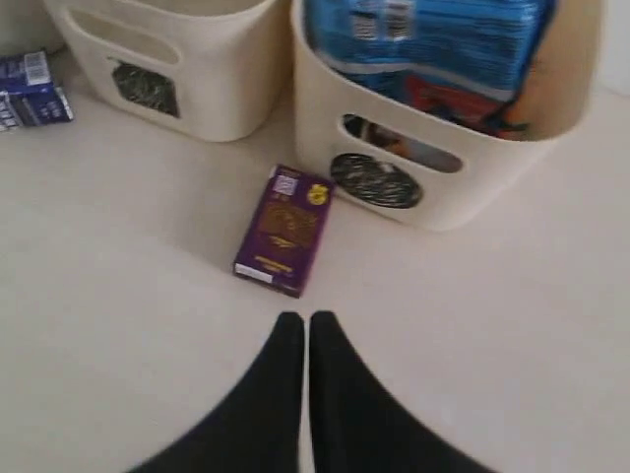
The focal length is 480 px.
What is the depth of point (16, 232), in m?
0.352
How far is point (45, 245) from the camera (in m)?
0.350
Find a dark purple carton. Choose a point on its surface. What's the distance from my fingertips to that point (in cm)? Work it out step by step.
Where the fingertips would meet: at (311, 344), depth ≈ 12.0 cm
Dark purple carton: at (281, 243), depth ≈ 33.7 cm
Ahead = object depth - fingertip depth = 33.7 - 12.0 = 21.7 cm
Right of the fingertips ≈ -2.2 cm
Down from the fingertips ≈ -1.2 cm
Total distance = √(ahead² + right² + down²) = √(21.7² + (-2.2)² + (-1.2)²) = 21.8 cm
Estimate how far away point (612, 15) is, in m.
0.417
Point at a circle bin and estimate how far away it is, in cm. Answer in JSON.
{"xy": [200, 68], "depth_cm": 31.2}
